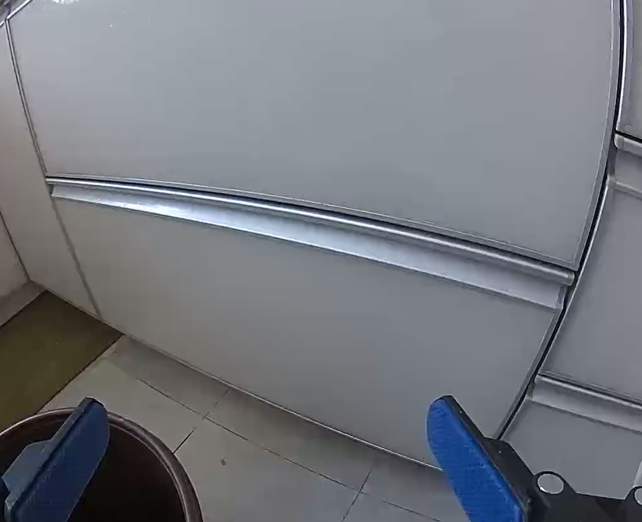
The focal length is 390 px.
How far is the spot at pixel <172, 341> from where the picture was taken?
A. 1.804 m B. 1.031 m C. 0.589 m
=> C. 0.589 m
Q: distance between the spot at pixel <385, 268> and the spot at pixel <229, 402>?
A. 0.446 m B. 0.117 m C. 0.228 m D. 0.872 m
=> A. 0.446 m
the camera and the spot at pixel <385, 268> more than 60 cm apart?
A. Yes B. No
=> B. No
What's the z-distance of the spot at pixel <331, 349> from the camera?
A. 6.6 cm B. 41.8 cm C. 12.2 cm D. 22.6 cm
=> B. 41.8 cm
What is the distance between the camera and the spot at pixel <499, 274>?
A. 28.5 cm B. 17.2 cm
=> A. 28.5 cm
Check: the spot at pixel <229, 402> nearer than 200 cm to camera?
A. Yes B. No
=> A. Yes
